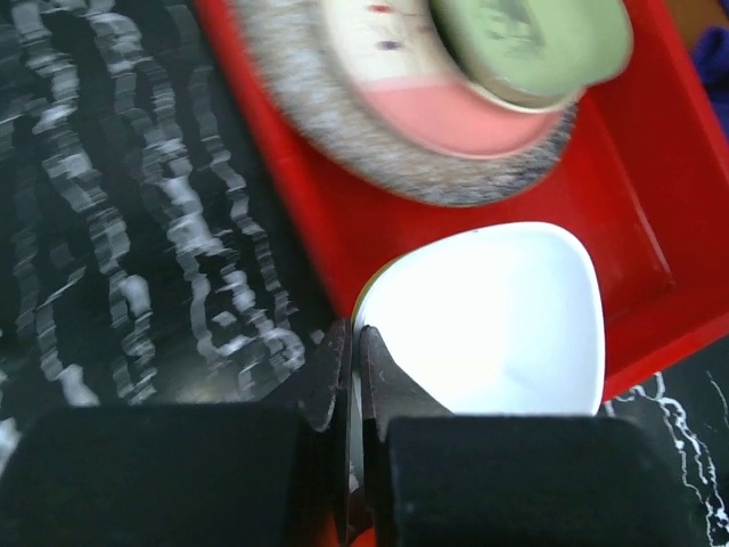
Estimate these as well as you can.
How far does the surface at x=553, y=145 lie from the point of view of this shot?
about 337mm
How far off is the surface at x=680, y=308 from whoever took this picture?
about 330mm
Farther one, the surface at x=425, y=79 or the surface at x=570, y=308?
the surface at x=425, y=79
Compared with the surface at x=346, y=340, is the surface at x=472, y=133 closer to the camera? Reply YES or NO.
NO
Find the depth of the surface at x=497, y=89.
about 295mm
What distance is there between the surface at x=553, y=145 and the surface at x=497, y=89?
about 73mm
